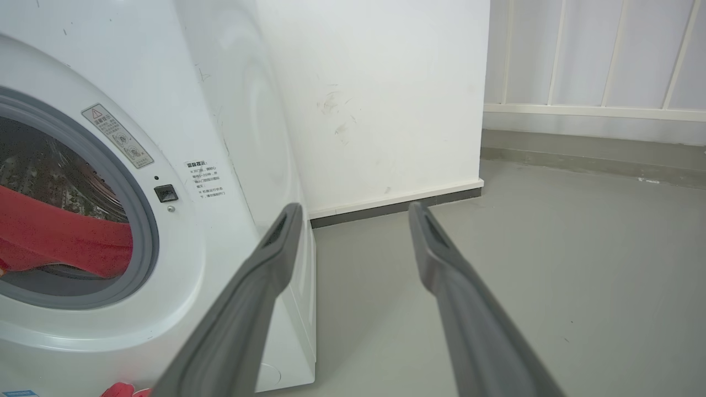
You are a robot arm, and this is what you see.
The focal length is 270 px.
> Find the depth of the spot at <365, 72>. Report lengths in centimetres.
86.4 cm
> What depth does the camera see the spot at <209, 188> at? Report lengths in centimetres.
33.3 cm
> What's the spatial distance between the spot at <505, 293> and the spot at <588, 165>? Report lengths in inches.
33.7 in
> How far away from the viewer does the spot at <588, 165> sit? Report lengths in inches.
45.3 in
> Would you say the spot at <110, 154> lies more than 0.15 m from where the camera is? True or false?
True
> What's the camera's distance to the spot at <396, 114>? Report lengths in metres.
0.932 m
